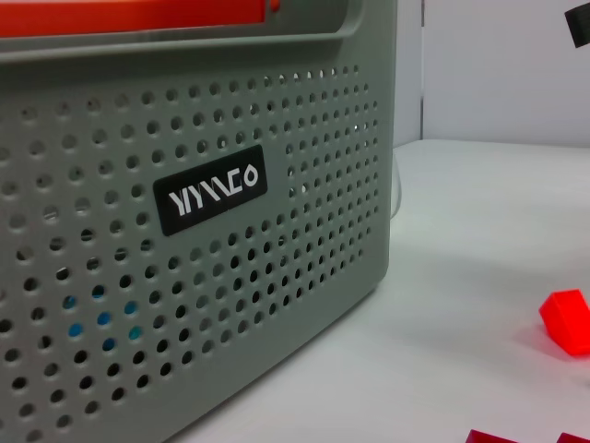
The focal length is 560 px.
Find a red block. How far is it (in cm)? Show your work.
Pixel: (568, 318)
Edges: (564, 290), (564, 351)
Size in pixels = 351 − 290 = 61 px
Actual size ≈ 3.1 cm
Distance from the camera = focal length × actual size / size in pixels = 560 × 3.1 / 61 = 28.5 cm
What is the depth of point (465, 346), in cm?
29.9
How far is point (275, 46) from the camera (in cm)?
23.2
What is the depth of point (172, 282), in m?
0.215
